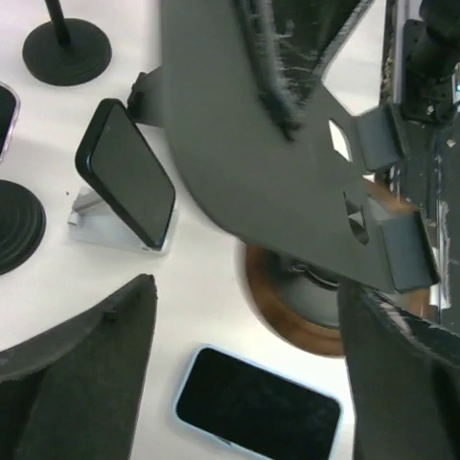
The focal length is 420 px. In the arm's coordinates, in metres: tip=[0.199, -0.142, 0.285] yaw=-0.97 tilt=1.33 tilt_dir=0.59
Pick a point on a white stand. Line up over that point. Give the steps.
White stand: pixel (97, 227)
Going straight down, the gripper lands at: (239, 374)
Offset right in the image ≈ -0.155 m
Offset up in the image ≈ 0.152 m
Image right, in the arm's axes = (cos(yaw), sin(yaw)) = (cos(-0.97), sin(-0.97)) = (0.565, -0.825)
Image up, in the arm's axes = (-sin(yaw), cos(yaw)) = (0.825, 0.565)
Move = offset right * image right + offset up * image up = -0.155 * (0.565, -0.825) + 0.152 * (0.825, 0.565) = (0.038, 0.214) m
Target = tip + move = (0.199, -0.142) + (0.038, 0.214) = (0.237, 0.072) m
Distance to move = sqrt(0.038^2 + 0.214^2) = 0.217 m
Already lined up (within 0.02 m)? 0.217 >= 0.02, so no
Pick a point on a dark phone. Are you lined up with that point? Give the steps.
Dark phone: pixel (119, 168)
Going straight down, the gripper lands at: (239, 374)
Offset right in the image ≈ -0.101 m
Offset up in the image ≈ 0.149 m
Image right, in the arm's axes = (cos(yaw), sin(yaw)) = (cos(-0.97), sin(-0.97)) = (0.565, -0.825)
Image up, in the arm's axes = (-sin(yaw), cos(yaw)) = (0.825, 0.565)
Move = offset right * image right + offset up * image up = -0.101 * (0.565, -0.825) + 0.149 * (0.825, 0.565) = (0.066, 0.168) m
Target = tip + move = (0.199, -0.142) + (0.066, 0.168) = (0.265, 0.026) m
Distance to move = sqrt(0.066^2 + 0.168^2) = 0.180 m
Lined up (within 0.02 m)? 0.180 >= 0.02, so no
